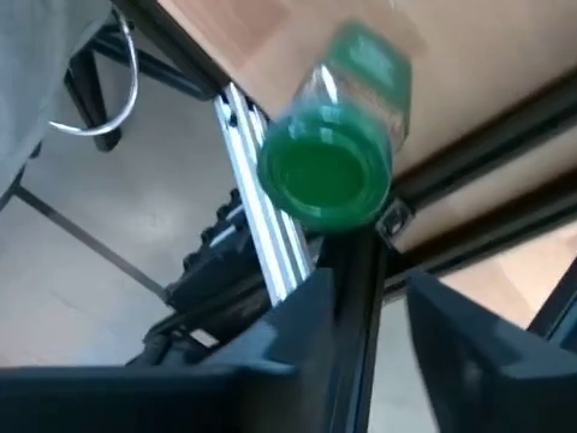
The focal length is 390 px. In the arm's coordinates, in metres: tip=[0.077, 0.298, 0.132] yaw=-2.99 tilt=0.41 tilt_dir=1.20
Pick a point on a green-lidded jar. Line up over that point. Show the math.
Green-lidded jar: at (339, 134)
Where the gripper would land: (389, 186)
Error right in the picture: about -0.019 m
Error up in the picture: about 0.019 m
Picture right, in the arm's axes = (cos(yaw), sin(yaw)) = (cos(-2.99), sin(-2.99)) = (-0.989, -0.151)
Picture up, in the arm's axes = (-sin(yaw), cos(yaw)) = (0.151, -0.989)
Move = error right * picture right + error up * picture up = -0.019 * (-0.989, -0.151) + 0.019 * (0.151, -0.989) = (0.022, -0.016) m
Target = tip + move = (0.077, 0.298) + (0.022, -0.016) = (0.099, 0.282) m
Distance to move = sqrt(0.022^2 + (-0.016)^2) = 0.027 m
Already lined up (within 0.02 m)? 0.027 >= 0.02, so no
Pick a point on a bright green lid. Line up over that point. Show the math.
Bright green lid: at (325, 154)
Where the gripper would land: (389, 186)
Error right in the picture: about -0.024 m
Error up in the picture: about 0.012 m
Picture right, in the arm's axes = (cos(yaw), sin(yaw)) = (cos(-2.99), sin(-2.99)) = (-0.989, -0.151)
Picture up, in the arm's axes = (-sin(yaw), cos(yaw)) = (0.151, -0.989)
Move = error right * picture right + error up * picture up = -0.024 * (-0.989, -0.151) + 0.012 * (0.151, -0.989) = (0.026, -0.008) m
Target = tip + move = (0.077, 0.298) + (0.026, -0.008) = (0.103, 0.290) m
Distance to move = sqrt(0.026^2 + (-0.008)^2) = 0.027 m
Already lined up (within 0.02 m)? 0.027 >= 0.02, so no
